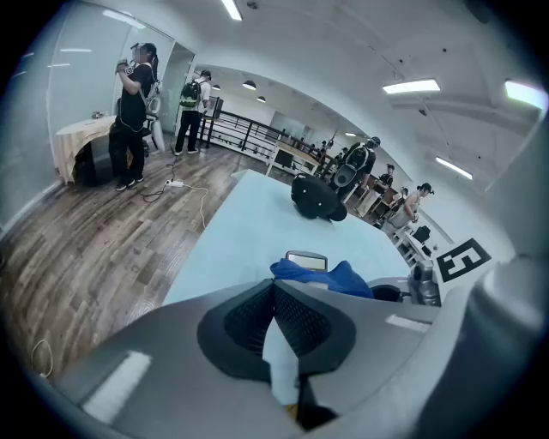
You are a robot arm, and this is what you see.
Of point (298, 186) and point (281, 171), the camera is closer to point (298, 186).
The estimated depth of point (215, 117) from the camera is 229 cm.
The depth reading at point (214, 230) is 27 cm.
